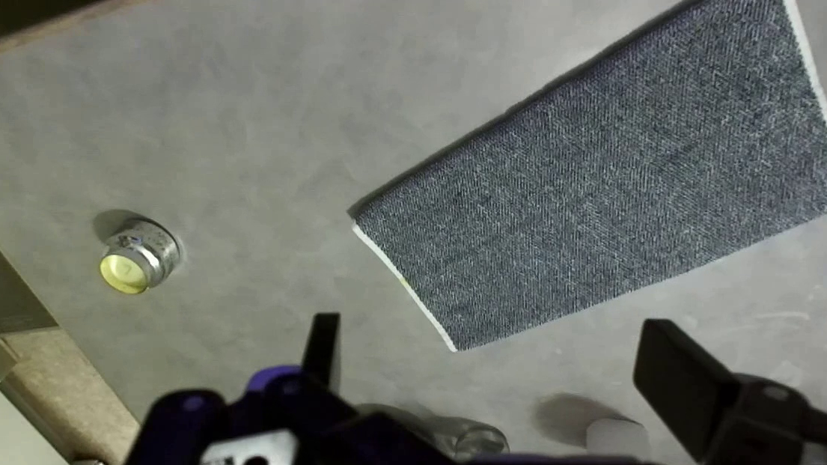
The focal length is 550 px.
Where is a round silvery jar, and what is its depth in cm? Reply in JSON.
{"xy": [152, 248], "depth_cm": 62.3}
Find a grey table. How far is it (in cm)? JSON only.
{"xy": [250, 112], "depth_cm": 55.8}
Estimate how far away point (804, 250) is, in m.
0.563
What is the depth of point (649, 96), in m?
0.487
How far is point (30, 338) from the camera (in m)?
2.123
